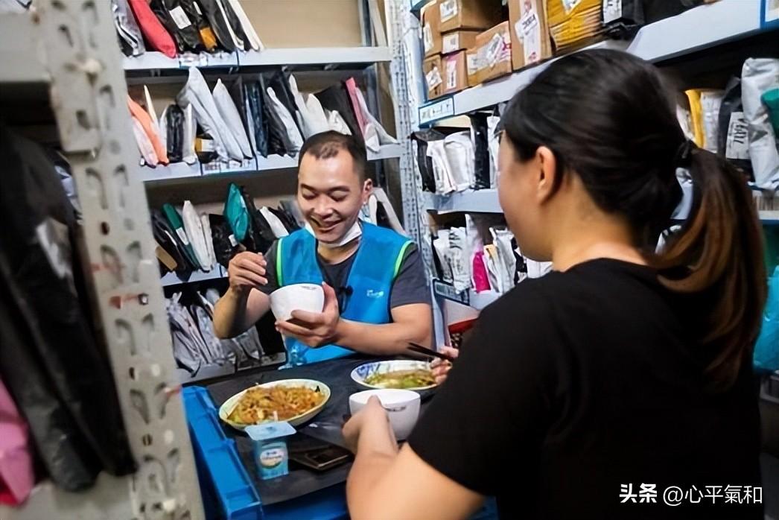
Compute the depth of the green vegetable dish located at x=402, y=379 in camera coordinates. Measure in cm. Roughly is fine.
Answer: Roughly 175 centimetres.
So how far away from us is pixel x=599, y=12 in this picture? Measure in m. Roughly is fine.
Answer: Roughly 1.99 metres.
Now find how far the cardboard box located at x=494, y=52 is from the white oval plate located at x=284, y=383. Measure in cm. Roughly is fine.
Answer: Roughly 119 centimetres.
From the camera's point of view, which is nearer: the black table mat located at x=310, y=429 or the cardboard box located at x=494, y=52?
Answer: The black table mat.
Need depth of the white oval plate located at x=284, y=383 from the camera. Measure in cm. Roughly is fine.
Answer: Roughly 178 centimetres.
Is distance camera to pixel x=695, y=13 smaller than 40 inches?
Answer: No.
